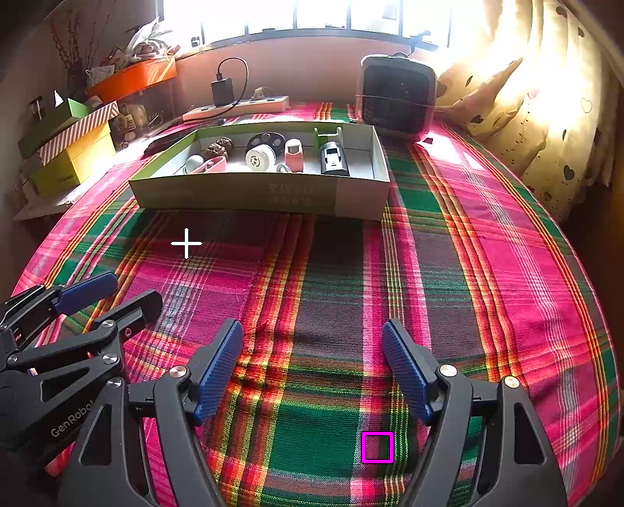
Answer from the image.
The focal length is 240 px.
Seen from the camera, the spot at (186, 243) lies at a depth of 169 mm.
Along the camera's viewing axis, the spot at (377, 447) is 80 mm out.
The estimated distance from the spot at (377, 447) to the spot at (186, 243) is 182 mm.
